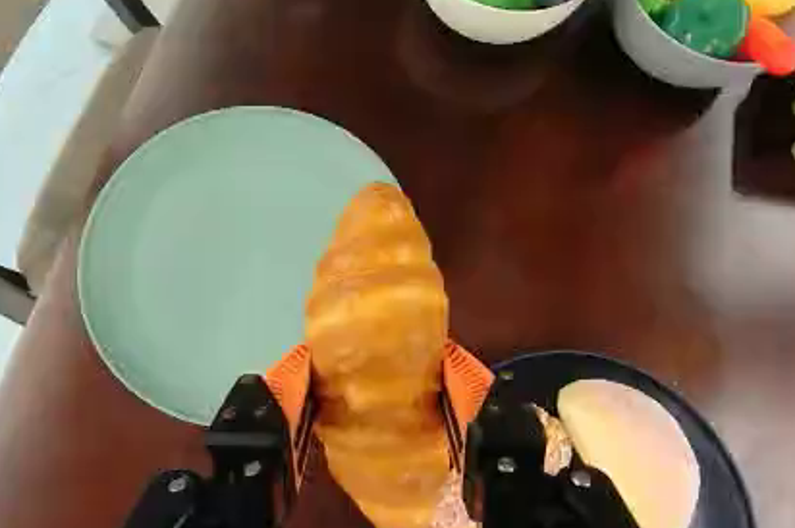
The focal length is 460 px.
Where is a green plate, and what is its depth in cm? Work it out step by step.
Position in the image: (211, 228)
Opposite edges: (130, 388), (290, 110)
Apparent size = √((290 − 130)² + (388 − 110)²) = 321 px
True size ≈ 25.4 cm
Depth = focal length × true size ÷ apparent size = 460 × 25.4 ÷ 321 = 36.4 cm
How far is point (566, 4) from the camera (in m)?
0.370
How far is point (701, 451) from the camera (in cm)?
34.0
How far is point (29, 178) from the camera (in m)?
1.186
